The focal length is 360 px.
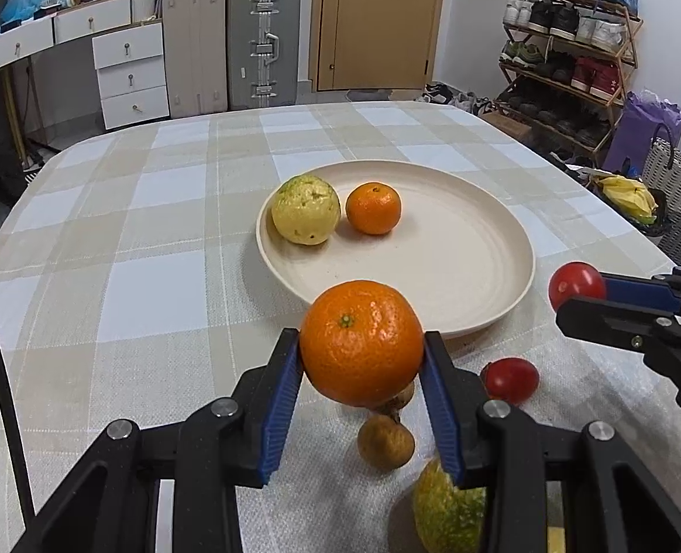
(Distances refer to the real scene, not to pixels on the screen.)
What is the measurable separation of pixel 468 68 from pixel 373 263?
7.453 ft

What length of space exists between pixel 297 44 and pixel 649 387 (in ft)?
5.584

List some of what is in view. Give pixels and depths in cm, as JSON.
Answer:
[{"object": "bumpy green-yellow fruit", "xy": [446, 517], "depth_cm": 11.9}, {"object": "woven checked tablecloth", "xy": [136, 207], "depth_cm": 33.5}, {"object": "plate", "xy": [463, 301], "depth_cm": 25.9}, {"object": "smaller orange", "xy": [372, 208], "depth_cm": 29.0}, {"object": "pale yellow-green fruit", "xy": [305, 210], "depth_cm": 26.4}]

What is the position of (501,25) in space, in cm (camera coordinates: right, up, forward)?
(94.9, 148.7, 160.5)

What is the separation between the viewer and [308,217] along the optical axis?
0.265 metres

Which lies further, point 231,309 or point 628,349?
point 231,309

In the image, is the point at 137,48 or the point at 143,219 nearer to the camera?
the point at 143,219

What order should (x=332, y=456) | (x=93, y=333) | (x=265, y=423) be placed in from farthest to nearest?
(x=93, y=333) → (x=332, y=456) → (x=265, y=423)

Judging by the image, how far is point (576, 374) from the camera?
0.212m

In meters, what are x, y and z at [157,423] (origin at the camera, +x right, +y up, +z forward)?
(-0.107, -0.087, 0.178)

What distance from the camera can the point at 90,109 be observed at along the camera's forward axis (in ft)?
4.871

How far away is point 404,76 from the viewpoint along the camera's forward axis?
2.005 m

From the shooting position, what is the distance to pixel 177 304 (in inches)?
9.68

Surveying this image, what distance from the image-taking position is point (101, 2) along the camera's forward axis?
3.205ft

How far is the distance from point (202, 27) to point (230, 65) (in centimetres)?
23.4

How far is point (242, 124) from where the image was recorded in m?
0.500

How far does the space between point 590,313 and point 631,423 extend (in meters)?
0.143

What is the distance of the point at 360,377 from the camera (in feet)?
0.349
